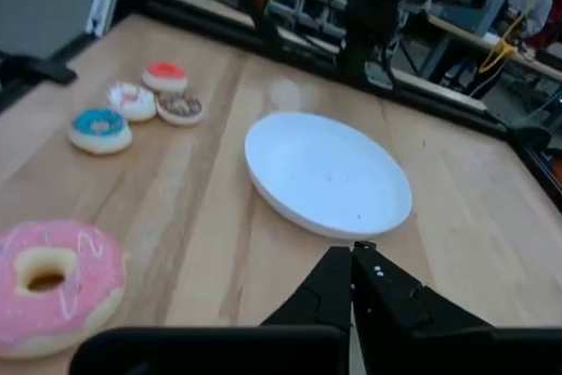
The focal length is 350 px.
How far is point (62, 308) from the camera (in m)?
0.187
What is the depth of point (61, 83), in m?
0.347
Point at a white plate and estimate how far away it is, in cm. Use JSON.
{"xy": [329, 175], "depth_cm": 38.8}
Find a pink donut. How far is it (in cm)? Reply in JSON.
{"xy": [38, 285], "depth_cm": 20.6}
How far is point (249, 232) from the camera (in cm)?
30.0
